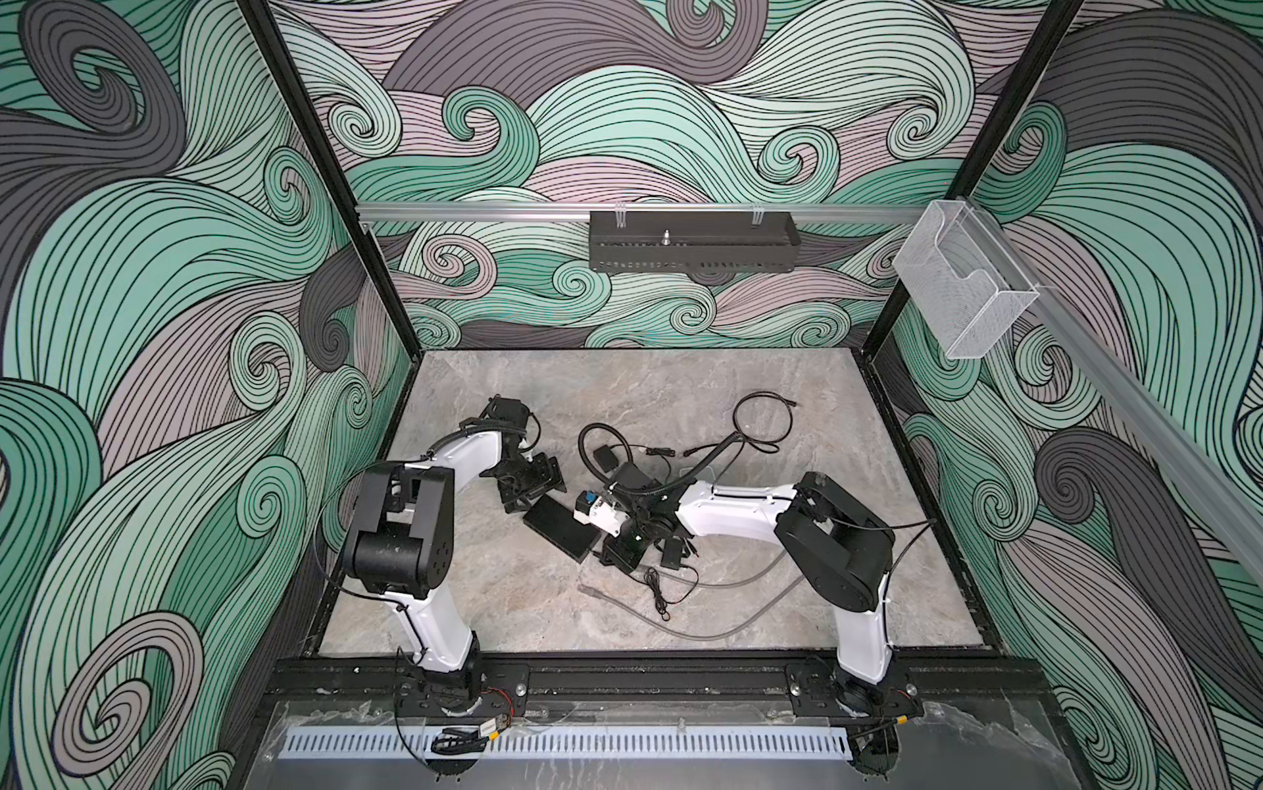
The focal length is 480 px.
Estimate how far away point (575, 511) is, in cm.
83.9
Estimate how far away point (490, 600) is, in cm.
84.4
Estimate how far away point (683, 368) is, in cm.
122.7
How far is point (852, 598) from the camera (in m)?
0.497
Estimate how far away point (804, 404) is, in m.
1.139
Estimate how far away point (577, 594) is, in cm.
85.1
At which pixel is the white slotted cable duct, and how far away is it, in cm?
(674, 742), 70.8 cm
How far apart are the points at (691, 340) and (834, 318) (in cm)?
37.2
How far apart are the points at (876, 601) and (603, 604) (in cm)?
47.1
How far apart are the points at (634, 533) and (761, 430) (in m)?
0.450
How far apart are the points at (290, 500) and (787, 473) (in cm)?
94.1
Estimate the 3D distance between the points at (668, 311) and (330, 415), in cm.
78.4
